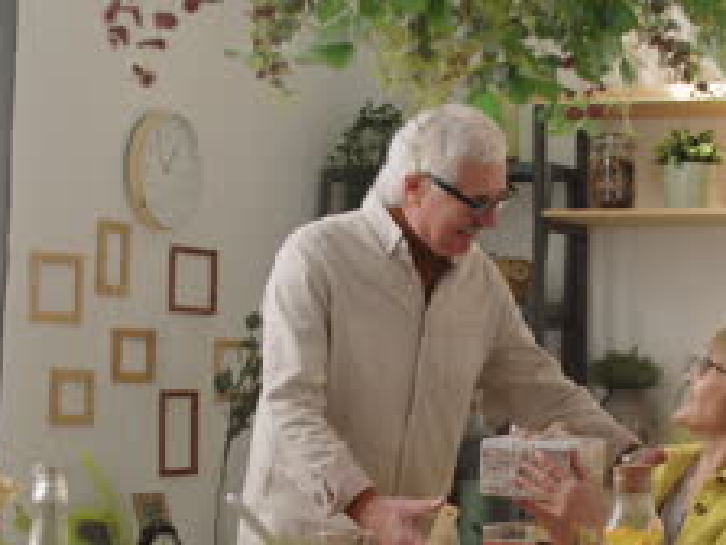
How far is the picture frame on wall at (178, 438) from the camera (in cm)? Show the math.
Opposite edges: (178, 389), (178, 477)
Actual size ~ 25.5 cm
Apparent size = 477 - 389 = 88 px
Focal length ~ 2020 px
Distance = focal length * actual size / apparent size = 2020 * 25.5 / 88 = 585.3 cm
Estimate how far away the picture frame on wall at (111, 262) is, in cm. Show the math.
Opposite edges: (114, 219), (110, 296)
Actual size ~ 21.0 cm
Apparent size = sqrt((114 - 110)**2 + (296 - 219)**2) = 77 px
Distance = focal length * actual size / apparent size = 2020 * 21.0 / 77 = 550.9 cm
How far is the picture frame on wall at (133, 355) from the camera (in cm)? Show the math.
Opposite edges: (133, 327), (133, 383)
Actual size ~ 15.6 cm
Apparent size = 383 - 327 = 56 px
Distance = focal length * actual size / apparent size = 2020 * 15.6 / 56 = 562.7 cm
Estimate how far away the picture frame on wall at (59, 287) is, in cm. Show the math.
Opposite edges: (56, 251), (56, 323)
Actual size ~ 19.2 cm
Apparent size = 323 - 251 = 72 px
Distance = focal length * actual size / apparent size = 2020 * 19.2 / 72 = 538.7 cm
